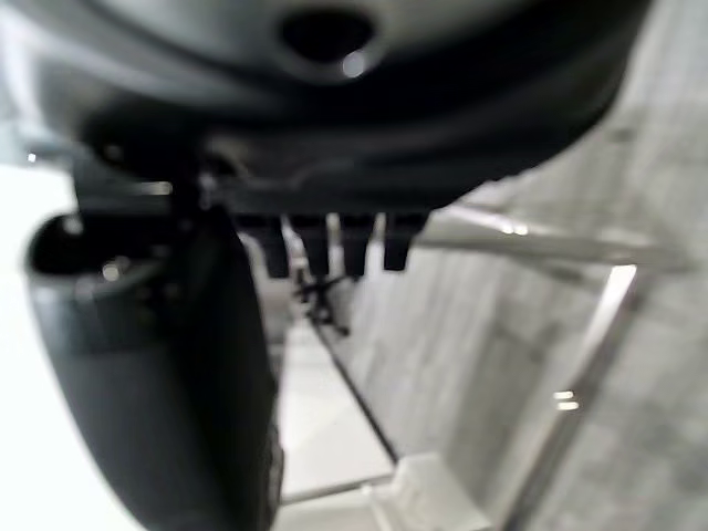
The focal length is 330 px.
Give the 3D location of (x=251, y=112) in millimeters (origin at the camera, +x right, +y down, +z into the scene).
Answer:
(-14, -23, 47)

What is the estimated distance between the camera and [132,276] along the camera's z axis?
0.049m

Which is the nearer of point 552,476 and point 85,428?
point 85,428

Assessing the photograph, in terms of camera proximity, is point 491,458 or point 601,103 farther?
point 491,458

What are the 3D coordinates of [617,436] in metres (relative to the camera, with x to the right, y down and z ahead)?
(0.539, 0.324, 0.680)

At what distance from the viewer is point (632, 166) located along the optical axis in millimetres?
641

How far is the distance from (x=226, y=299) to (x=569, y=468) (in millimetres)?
963

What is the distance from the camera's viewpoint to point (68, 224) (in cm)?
5.3

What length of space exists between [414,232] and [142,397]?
0.118 m

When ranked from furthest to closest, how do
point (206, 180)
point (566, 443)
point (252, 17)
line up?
point (566, 443) → point (206, 180) → point (252, 17)

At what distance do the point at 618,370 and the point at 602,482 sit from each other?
250mm

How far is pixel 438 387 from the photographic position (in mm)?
1069

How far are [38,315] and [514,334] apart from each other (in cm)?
92.9

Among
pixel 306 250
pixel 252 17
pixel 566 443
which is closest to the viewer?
pixel 252 17

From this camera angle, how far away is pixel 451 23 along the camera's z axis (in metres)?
0.041

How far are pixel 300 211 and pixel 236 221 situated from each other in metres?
0.043

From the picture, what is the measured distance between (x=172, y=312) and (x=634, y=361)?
33.33 inches

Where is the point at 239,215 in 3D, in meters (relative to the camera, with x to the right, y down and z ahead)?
(-0.040, -0.022, 0.118)

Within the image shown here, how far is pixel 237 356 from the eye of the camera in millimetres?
65

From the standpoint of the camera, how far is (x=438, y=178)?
0.064 m

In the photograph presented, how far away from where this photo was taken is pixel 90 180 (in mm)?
51

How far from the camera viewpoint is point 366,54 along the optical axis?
4.3 centimetres

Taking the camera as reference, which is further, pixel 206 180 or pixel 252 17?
pixel 206 180
